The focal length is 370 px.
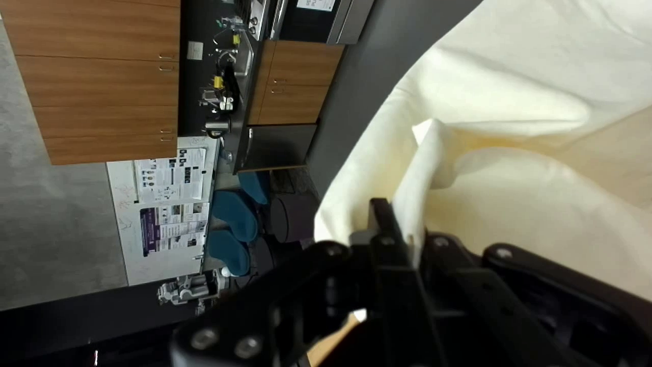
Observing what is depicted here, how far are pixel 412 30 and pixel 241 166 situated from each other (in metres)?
2.535

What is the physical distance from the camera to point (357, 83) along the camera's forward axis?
343.8 centimetres

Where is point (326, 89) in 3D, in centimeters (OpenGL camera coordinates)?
(-0.6, 97.4, -385.8)

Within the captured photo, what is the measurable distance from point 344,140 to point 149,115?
1906 mm

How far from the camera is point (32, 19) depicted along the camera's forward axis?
2502 mm

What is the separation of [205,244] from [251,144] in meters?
3.852

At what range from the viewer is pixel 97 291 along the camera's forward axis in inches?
274.12

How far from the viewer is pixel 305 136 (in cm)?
442.0

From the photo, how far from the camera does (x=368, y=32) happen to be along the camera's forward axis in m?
3.187

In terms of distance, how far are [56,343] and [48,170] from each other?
378.2 centimetres

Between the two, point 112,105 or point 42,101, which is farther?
point 112,105

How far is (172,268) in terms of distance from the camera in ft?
24.749

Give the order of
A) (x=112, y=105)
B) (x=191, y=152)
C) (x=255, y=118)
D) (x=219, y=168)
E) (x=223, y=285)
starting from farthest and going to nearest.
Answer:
(x=223, y=285) > (x=219, y=168) > (x=191, y=152) > (x=255, y=118) > (x=112, y=105)

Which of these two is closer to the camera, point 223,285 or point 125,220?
point 125,220

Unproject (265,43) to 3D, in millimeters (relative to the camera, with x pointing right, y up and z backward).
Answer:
(-501, 1150, -3064)

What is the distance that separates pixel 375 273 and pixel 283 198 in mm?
4640

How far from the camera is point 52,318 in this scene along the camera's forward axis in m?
6.459

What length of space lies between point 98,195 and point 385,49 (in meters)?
4.188

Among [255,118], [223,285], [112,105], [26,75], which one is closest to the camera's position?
[26,75]

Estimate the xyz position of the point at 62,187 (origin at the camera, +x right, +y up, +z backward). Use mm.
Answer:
(-3225, -44, -4572)

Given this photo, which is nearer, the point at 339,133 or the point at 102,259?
the point at 339,133

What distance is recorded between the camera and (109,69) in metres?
3.015

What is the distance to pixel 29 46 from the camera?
2629 millimetres
